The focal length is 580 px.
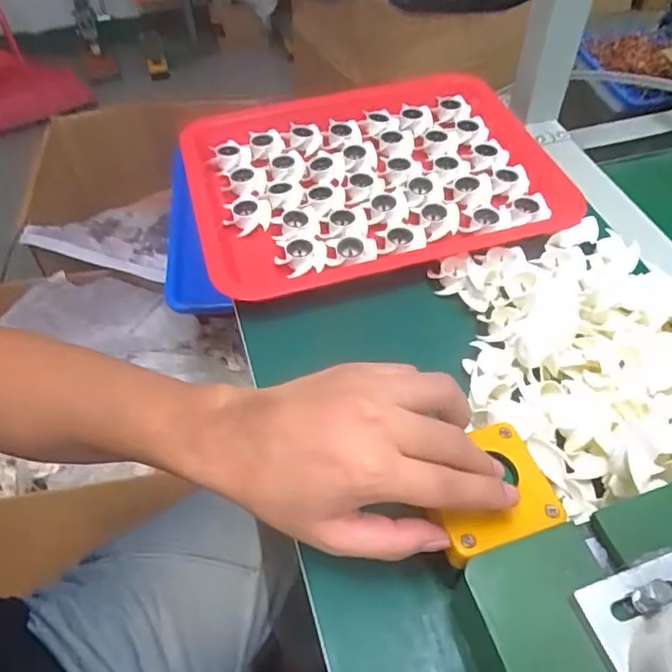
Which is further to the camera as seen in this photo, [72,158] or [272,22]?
[272,22]

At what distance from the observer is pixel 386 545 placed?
0.965ft

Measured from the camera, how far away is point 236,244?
1.744ft

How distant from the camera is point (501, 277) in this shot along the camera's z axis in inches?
18.09

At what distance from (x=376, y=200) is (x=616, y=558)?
34.8 centimetres

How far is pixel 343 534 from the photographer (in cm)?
29.0

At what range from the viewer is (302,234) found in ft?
1.669

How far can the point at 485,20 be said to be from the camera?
57.31 inches

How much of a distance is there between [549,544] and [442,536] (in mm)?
59

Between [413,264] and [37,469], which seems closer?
[413,264]

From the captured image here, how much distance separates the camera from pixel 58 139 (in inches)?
50.88

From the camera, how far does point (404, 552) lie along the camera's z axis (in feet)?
0.971

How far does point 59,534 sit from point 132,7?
2.119 meters

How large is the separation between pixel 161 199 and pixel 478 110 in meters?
0.668

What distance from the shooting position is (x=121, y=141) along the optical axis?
1.293 metres

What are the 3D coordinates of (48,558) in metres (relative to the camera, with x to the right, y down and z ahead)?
(-0.366, 0.283, 0.742)

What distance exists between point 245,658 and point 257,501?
34.4 centimetres

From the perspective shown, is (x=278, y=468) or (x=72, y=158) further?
(x=72, y=158)

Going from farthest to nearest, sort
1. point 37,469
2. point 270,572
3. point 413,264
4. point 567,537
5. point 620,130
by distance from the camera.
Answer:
1. point 37,469
2. point 620,130
3. point 270,572
4. point 413,264
5. point 567,537

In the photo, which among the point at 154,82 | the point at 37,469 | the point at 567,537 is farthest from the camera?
the point at 154,82

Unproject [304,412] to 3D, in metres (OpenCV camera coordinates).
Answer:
(-0.015, 0.037, 0.281)

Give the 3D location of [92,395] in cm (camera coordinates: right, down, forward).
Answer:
(-14.2, 3.5, 34.0)

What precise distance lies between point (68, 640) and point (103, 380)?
0.856ft
